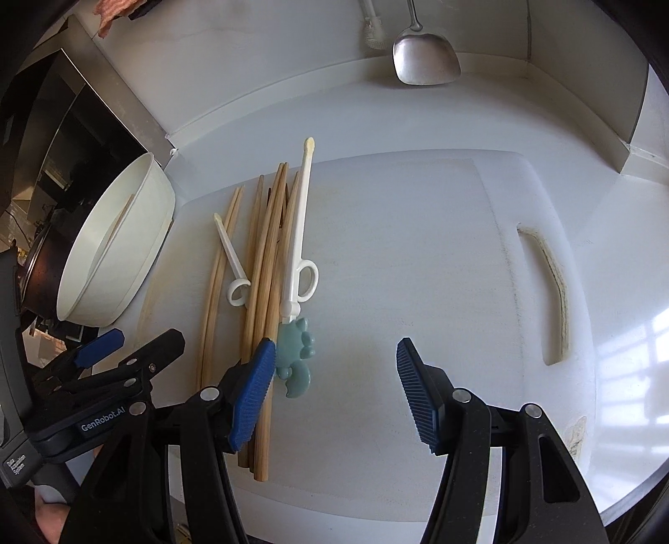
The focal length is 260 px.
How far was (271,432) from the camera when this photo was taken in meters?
0.137

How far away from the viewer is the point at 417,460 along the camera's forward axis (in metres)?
0.109

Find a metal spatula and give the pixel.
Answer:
[422, 58]

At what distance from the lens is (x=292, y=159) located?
0.259 m

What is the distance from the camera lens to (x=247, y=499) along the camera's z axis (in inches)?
4.73

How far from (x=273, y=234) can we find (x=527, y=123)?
0.319 m

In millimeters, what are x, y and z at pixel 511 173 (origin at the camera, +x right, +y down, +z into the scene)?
(147, -95, 165)

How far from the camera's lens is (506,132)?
20.0 centimetres

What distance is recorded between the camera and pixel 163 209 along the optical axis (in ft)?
0.862

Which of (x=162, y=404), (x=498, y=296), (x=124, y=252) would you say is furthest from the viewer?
(x=124, y=252)

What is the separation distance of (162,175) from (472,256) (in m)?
0.377

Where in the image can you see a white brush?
(371, 29)

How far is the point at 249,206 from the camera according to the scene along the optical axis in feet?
0.750

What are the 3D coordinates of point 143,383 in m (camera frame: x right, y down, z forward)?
(-0.092, 0.046, 0.090)

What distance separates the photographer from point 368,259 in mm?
167

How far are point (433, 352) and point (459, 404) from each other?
0.212ft

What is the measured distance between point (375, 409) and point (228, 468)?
0.112m

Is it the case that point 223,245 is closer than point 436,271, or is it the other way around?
point 436,271

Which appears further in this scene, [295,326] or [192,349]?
[192,349]
